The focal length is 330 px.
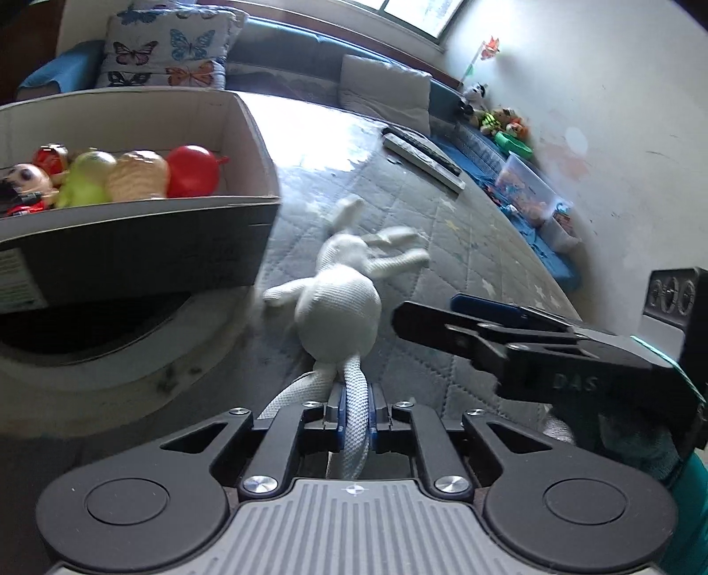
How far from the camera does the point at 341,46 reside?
143.2 centimetres

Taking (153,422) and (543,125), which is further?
(543,125)

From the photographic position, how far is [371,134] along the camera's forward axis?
0.523 m

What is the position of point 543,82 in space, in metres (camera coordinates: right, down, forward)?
(1.277, -1.563, 1.571)

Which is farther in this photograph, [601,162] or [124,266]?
[601,162]

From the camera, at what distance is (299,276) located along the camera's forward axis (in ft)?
0.798

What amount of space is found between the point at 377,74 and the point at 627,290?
6.195ft

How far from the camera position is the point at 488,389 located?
10.23 inches

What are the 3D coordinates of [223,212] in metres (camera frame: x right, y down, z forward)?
(-0.068, -0.050, 0.154)

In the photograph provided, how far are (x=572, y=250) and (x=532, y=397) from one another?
2070mm

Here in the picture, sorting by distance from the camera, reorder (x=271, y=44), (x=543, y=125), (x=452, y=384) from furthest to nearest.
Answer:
(x=543, y=125) → (x=271, y=44) → (x=452, y=384)

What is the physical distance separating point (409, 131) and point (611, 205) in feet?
5.204

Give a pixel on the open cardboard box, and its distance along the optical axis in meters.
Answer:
(132, 252), 0.141 meters

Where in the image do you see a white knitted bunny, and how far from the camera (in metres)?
(338, 297), 0.167 metres

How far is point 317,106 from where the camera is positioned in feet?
1.708

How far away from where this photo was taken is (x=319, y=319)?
165mm

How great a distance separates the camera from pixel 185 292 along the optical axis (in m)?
0.196

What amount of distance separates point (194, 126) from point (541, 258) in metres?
1.559

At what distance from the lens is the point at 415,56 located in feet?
7.022

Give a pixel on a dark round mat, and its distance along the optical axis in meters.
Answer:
[88, 327], 0.149 meters
